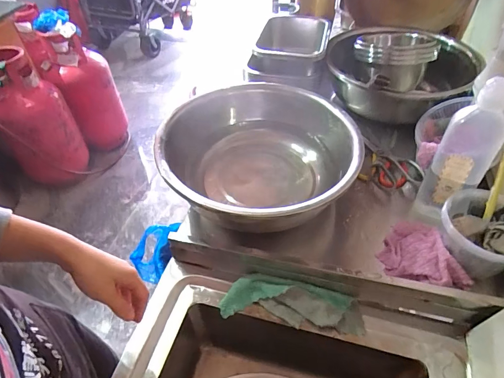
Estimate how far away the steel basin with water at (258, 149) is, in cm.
71.1
